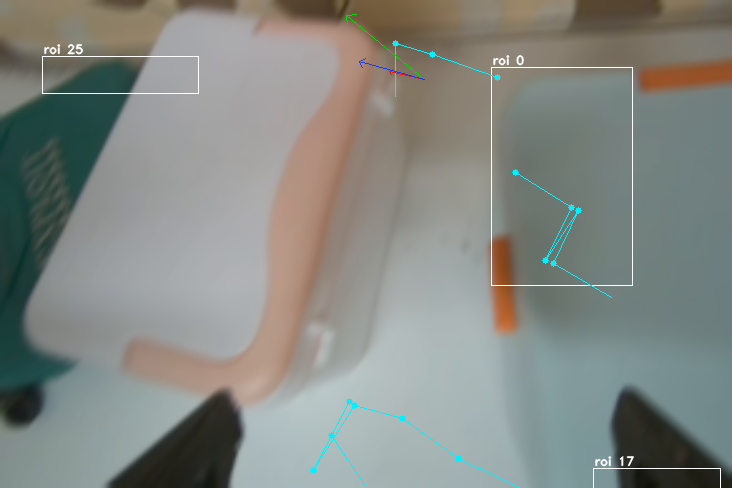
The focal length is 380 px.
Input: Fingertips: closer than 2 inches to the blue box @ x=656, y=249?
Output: no
